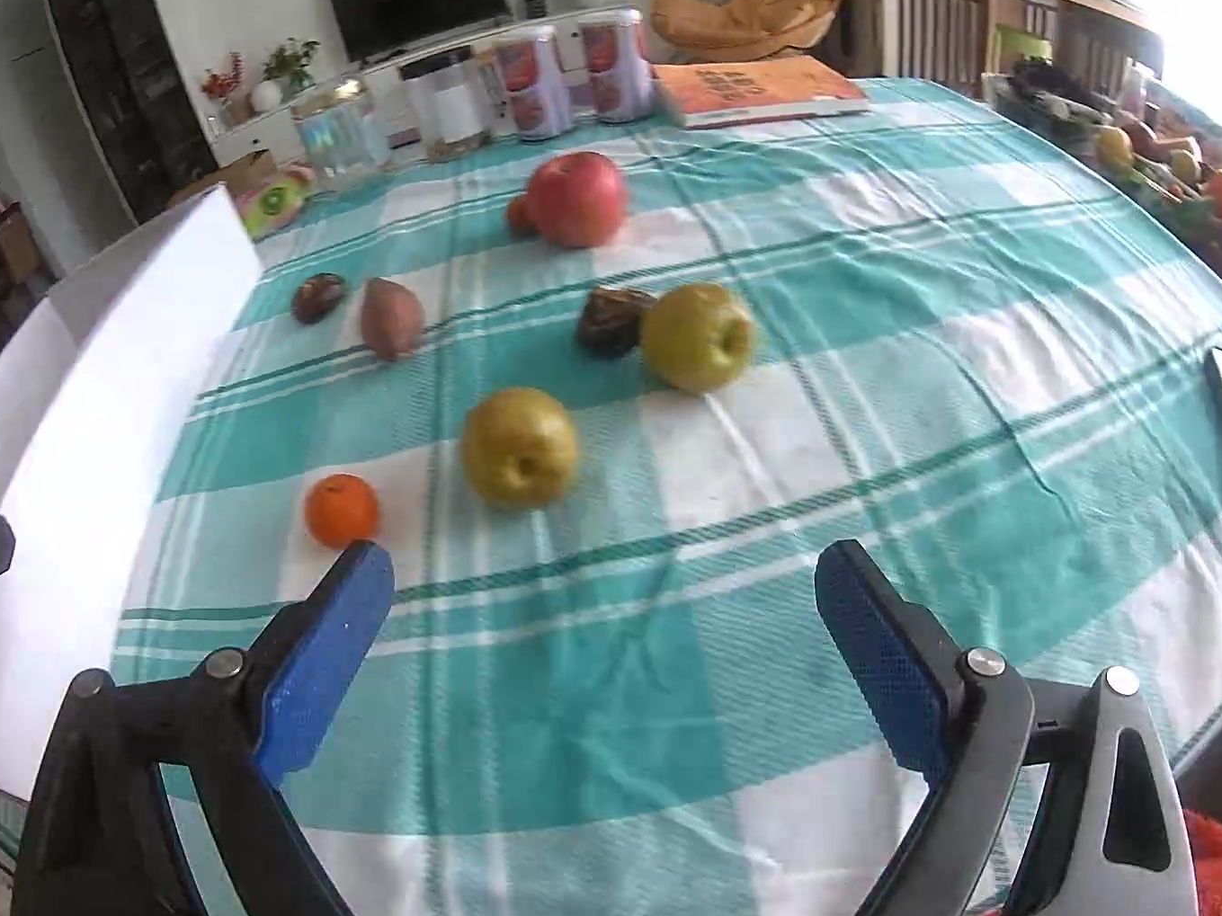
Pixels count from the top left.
Prompt: Measure the width of the red apple at pixel (x=575, y=197) from the image.
Response: 65 mm

Prompt: Give the depth of the red apple at pixel (x=575, y=197) relative to the camera.
Response: 329 mm

